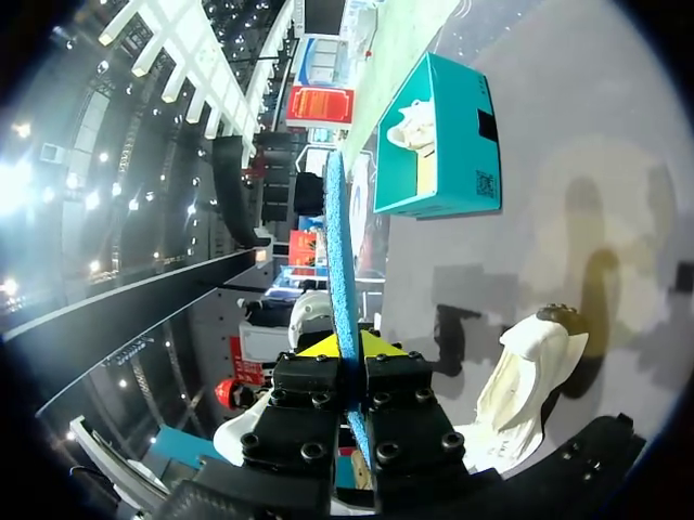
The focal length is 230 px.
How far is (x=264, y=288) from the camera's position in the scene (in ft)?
23.509

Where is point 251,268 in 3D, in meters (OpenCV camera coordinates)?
(-3.604, 0.677, 7.671)

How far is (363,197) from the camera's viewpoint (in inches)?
199.21

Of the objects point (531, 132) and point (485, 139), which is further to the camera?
point (485, 139)

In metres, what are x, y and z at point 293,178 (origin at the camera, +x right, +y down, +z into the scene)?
(-1.903, -2.318, 7.090)

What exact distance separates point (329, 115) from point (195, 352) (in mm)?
9144

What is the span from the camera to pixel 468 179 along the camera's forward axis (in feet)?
1.044

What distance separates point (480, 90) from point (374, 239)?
3.879m

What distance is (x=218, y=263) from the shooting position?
665.4 centimetres

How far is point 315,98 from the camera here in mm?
6244

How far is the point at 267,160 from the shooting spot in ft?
22.727

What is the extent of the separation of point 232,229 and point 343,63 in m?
6.594

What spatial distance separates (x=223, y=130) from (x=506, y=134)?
8.660 m

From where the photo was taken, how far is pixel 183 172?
5.117 metres

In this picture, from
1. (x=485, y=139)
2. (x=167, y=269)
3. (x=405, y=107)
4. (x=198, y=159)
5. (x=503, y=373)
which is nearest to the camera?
(x=503, y=373)

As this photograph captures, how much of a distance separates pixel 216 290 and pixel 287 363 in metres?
7.890

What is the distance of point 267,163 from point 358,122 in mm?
3338

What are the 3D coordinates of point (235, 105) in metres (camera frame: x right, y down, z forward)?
(-4.040, -5.013, 6.123)

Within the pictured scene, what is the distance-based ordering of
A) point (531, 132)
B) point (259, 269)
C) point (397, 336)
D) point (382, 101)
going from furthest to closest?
point (259, 269), point (382, 101), point (397, 336), point (531, 132)

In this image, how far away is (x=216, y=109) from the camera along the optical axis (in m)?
5.340

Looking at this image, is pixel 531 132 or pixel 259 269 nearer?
pixel 531 132

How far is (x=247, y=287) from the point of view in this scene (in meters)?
6.935

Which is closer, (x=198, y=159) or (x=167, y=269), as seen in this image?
(x=167, y=269)
